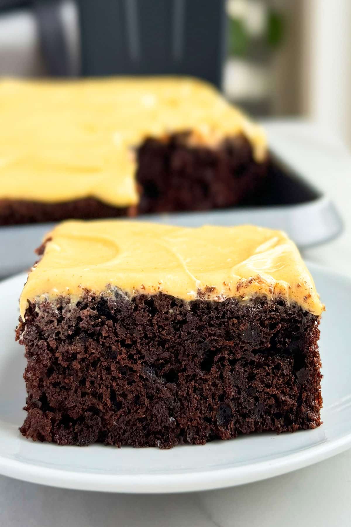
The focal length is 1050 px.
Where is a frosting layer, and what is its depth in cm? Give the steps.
Position in the image: (171, 264)
Endpoints: (41, 260), (306, 268)
Size in the image = √((306 − 41)² + (268 − 260)²) = 265 px
Actual size ≈ 7.0 cm
Depth = focal length × actual size / size in the image = 1050 × 7.0 / 265 = 27.7 cm
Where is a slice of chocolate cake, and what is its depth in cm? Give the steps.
Position in the image: (168, 336)
Endpoints: (18, 336), (317, 334)
Size in the image = √((317 − 18)² + (336 − 334)²) = 299 px
Actual size ≈ 7.7 cm
Depth = focal length × actual size / size in the image = 1050 × 7.7 / 299 = 27.0 cm
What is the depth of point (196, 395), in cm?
27.5
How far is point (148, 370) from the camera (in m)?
0.272
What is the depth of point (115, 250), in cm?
28.8
